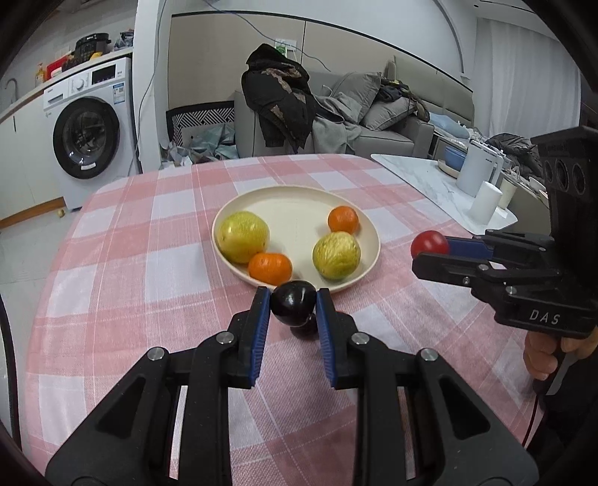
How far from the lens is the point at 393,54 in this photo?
79.27 inches

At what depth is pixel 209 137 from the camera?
6.085ft

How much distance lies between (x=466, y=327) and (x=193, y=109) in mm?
2179

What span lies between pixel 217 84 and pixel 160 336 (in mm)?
2145

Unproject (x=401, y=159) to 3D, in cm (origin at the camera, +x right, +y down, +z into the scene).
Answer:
(58.5, -40.4, 108.2)

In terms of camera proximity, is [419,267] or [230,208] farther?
[230,208]

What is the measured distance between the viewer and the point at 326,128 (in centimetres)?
135.7

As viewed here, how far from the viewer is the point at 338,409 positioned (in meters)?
0.148

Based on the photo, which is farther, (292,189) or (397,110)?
(397,110)

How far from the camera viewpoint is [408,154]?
1.696 meters

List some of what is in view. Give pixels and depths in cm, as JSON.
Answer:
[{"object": "jug", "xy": [480, 176], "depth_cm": 77.2}, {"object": "dark plum", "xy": [293, 307], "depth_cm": 11.8}, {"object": "cream plate", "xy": [295, 204], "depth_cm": 38.1}]

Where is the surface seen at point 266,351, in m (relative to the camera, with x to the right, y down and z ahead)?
(-0.023, 0.105, 0.189)

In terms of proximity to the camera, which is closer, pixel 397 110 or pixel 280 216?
pixel 280 216

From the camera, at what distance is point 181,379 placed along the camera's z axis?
0.064m

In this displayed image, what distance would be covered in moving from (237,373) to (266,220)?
0.910 ft

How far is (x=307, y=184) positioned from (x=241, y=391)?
38.2 cm

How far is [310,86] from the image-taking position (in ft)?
6.622

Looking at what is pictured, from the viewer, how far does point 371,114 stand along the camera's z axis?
1711mm
